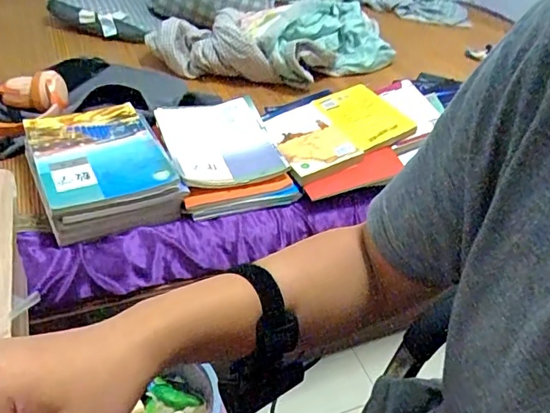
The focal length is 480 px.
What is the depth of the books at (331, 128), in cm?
106.5
